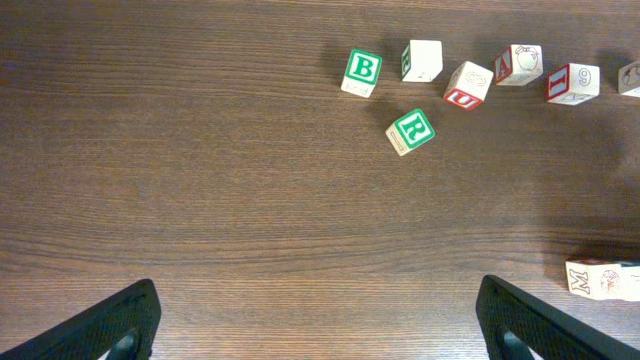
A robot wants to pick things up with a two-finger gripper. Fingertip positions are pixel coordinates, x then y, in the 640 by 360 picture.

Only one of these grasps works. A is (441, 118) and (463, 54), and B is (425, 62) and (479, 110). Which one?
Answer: A

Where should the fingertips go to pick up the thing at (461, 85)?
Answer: [[453, 66], [478, 113]]

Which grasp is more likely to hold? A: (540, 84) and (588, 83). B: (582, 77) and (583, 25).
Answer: A

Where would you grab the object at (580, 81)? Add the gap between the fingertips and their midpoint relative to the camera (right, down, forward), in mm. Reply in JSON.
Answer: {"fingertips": [[555, 113], [562, 62]], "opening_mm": 57, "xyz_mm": [248, -97, 336]}

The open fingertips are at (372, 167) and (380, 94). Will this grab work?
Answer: No

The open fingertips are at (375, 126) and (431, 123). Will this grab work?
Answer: Yes

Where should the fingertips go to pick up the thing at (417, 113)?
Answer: [[378, 129], [430, 148]]

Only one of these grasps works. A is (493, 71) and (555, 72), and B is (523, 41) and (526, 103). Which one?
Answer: B

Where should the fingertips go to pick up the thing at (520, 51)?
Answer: [[512, 41], [525, 100]]

